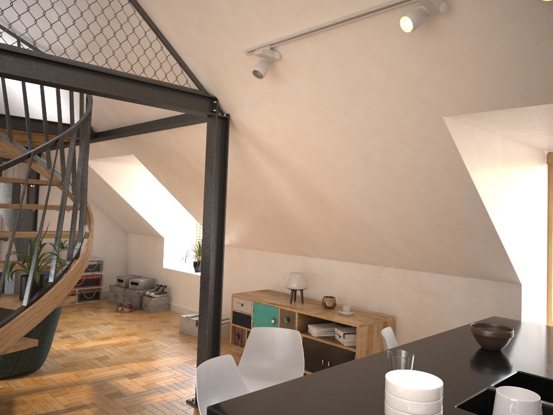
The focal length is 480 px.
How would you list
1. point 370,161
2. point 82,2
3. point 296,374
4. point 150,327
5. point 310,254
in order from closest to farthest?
point 296,374
point 370,161
point 82,2
point 310,254
point 150,327

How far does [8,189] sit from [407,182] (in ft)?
11.2

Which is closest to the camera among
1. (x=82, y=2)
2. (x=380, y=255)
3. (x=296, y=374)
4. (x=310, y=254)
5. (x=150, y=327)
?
(x=296, y=374)

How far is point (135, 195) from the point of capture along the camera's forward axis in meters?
7.28

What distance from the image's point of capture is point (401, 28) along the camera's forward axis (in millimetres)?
2367

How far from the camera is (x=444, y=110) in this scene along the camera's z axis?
9.31 ft

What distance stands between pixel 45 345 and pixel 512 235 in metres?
4.19

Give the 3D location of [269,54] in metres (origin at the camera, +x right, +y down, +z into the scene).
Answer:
(-0.04, -0.86, 3.10)

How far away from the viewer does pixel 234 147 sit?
4386 mm

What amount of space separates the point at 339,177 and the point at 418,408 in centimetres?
256

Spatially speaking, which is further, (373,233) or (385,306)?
(385,306)

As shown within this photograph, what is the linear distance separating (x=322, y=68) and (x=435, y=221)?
5.02 feet

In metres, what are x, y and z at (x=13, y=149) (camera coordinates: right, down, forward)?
(-2.66, -0.38, 4.83)

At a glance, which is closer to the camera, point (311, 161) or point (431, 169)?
point (431, 169)

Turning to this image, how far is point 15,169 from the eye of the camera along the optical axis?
725cm

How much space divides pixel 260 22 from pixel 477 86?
1.37m

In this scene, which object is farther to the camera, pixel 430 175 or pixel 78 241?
pixel 78 241

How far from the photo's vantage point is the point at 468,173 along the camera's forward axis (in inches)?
123

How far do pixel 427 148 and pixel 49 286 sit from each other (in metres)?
2.78

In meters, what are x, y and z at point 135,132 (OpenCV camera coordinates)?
(-1.47, -0.57, 4.97)

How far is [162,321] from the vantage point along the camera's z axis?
21.7 ft

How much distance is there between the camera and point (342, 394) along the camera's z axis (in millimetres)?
1793

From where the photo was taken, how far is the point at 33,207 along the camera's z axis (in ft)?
13.5
